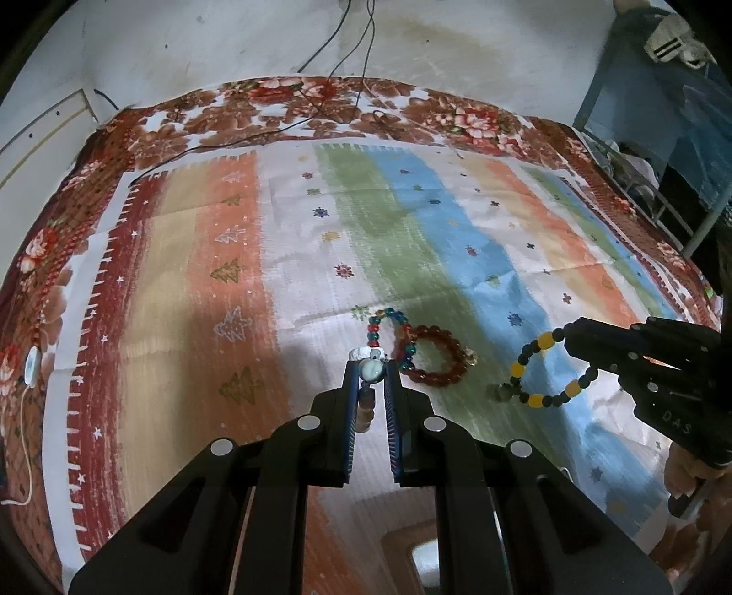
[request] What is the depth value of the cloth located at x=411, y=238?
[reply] 38.4 cm
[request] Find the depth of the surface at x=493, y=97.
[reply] 85.7 cm
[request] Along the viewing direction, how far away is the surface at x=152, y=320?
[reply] 24.0 cm
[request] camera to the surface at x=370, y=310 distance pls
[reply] 30.1 cm
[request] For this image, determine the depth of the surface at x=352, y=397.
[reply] 9.5 cm
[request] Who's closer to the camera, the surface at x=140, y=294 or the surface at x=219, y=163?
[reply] the surface at x=140, y=294
